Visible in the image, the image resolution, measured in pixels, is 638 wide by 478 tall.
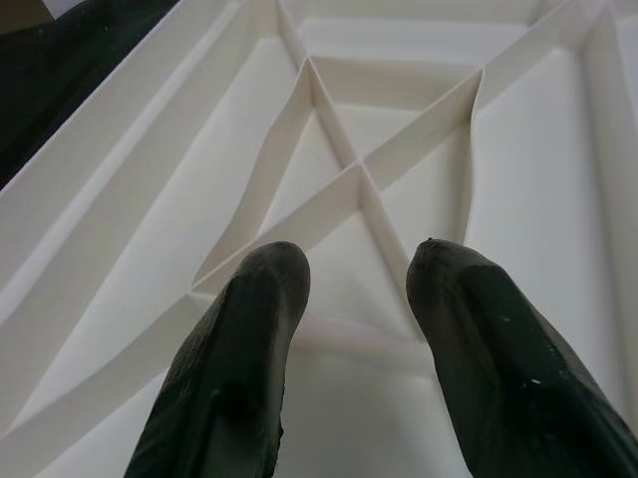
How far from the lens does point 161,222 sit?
180 millimetres

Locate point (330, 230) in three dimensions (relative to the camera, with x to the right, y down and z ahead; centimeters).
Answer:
(0.3, -0.3, 16.6)

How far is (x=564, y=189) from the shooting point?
15.3 cm

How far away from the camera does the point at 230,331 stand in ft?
0.213

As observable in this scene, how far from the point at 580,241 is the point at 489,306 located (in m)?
0.098

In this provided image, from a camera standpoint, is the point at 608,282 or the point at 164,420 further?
the point at 608,282

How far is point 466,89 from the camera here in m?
0.166

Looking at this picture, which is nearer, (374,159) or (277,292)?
(277,292)

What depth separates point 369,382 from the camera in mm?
116

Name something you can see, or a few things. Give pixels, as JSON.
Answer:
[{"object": "ribbed underside", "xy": [339, 189]}]

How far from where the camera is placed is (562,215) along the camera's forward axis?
5.80 inches

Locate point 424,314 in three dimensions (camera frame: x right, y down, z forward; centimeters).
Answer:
(2.3, 1.7, 9.1)

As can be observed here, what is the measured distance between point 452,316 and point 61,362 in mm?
141

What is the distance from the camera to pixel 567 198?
5.94 inches

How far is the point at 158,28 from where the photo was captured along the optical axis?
196 millimetres

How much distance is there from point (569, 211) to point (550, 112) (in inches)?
2.15

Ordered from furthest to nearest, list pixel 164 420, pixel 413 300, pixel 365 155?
1. pixel 365 155
2. pixel 413 300
3. pixel 164 420

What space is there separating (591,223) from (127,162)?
18.9 cm
